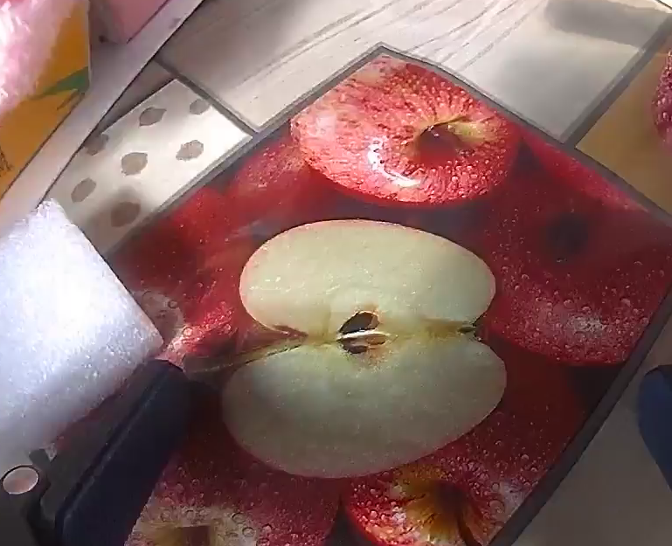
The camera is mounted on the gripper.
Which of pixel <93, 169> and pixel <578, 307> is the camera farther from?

Pixel <93, 169> sits farther back.

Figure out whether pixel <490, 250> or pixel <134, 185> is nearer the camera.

Closer: pixel <490, 250>

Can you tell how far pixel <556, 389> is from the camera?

Around 0.107 m.

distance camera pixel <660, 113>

Close to 0.141 m.

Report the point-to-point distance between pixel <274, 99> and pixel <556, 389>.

About 0.117 m apart.

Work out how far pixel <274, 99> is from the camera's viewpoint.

Maybe 0.161 m.

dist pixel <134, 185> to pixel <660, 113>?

I'd say 0.163 m.

